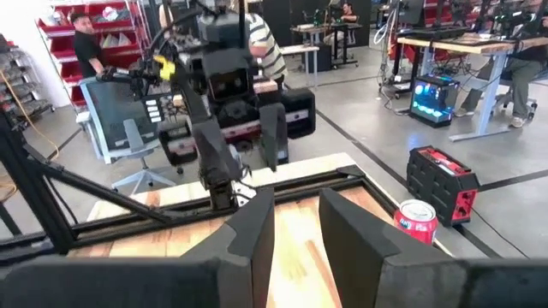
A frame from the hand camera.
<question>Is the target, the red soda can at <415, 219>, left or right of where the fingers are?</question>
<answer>Right.</answer>
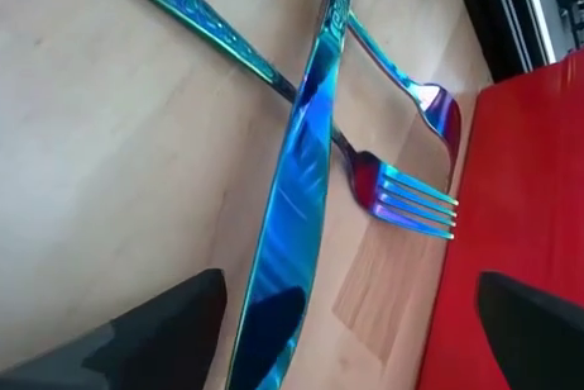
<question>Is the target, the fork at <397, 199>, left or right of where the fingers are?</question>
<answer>Right.</answer>
